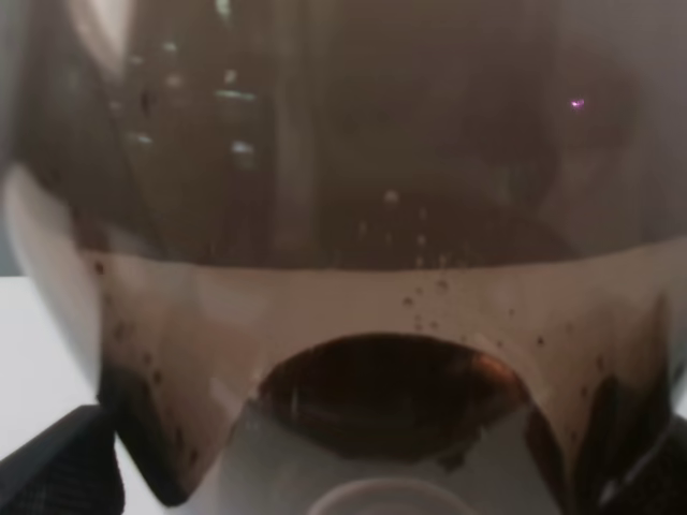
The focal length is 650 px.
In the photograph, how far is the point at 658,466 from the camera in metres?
0.099

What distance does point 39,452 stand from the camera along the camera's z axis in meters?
0.099

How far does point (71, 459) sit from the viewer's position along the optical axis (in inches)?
3.92
